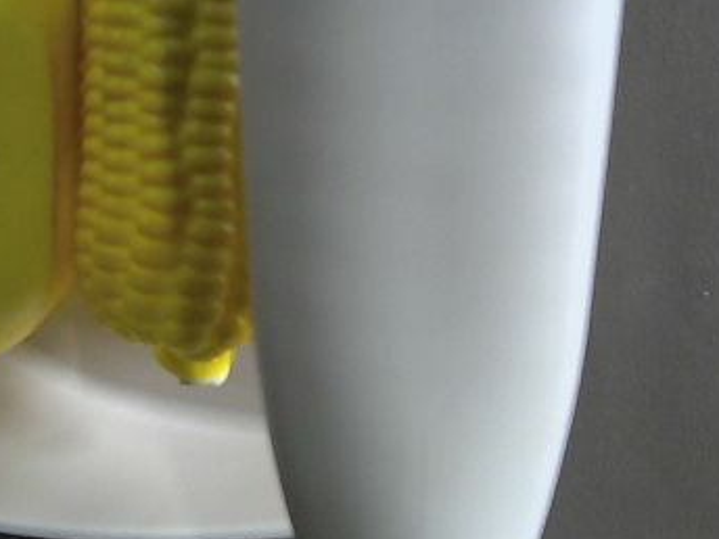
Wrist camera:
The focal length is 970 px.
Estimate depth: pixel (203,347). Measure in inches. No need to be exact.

Looks like 7 in.

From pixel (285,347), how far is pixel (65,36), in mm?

99 mm

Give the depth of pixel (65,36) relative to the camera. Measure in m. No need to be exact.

Approximately 0.18 m.

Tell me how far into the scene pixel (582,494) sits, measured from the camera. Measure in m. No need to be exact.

Looks like 0.23 m.

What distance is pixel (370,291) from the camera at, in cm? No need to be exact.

Looks like 10 cm.

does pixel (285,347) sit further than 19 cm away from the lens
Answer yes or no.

no

